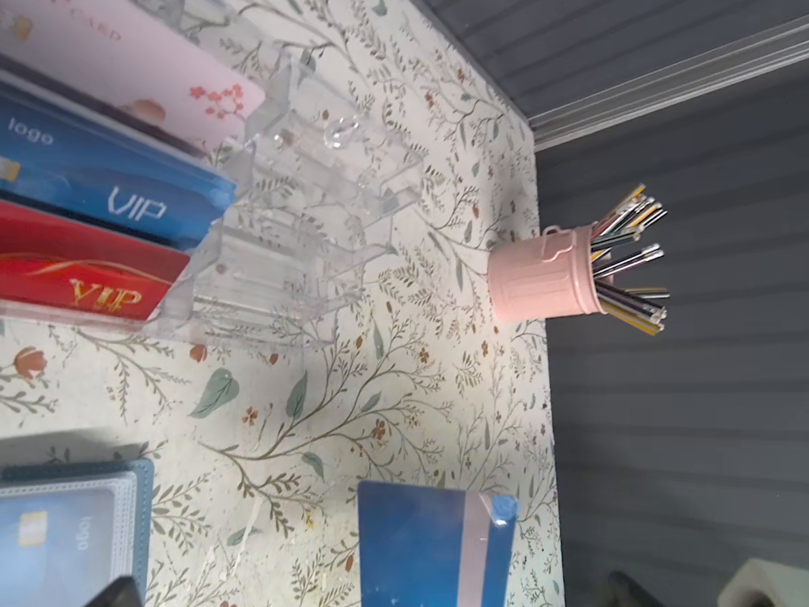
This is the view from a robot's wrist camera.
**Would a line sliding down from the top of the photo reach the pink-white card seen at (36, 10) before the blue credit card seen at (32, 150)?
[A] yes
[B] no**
[A]

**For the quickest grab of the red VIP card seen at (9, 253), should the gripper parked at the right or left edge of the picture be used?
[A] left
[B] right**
[A]

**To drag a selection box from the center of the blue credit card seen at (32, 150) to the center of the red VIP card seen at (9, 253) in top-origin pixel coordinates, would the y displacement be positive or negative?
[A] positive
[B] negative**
[A]

